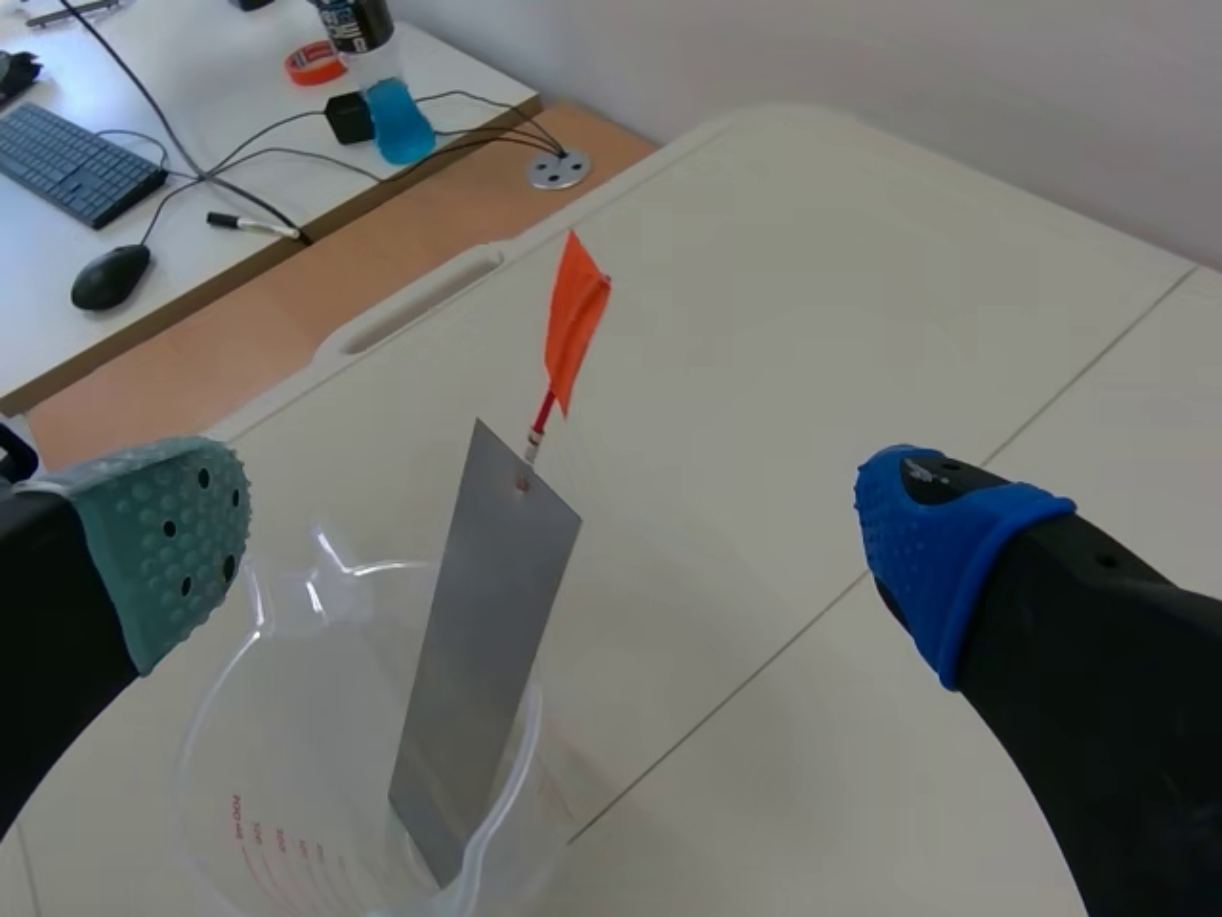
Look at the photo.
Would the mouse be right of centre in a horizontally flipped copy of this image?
yes
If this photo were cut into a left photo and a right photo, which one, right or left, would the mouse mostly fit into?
left
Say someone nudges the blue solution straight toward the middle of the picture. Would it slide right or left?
right
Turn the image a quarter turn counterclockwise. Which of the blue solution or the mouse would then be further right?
the mouse
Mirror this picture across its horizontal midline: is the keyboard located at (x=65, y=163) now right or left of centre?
left
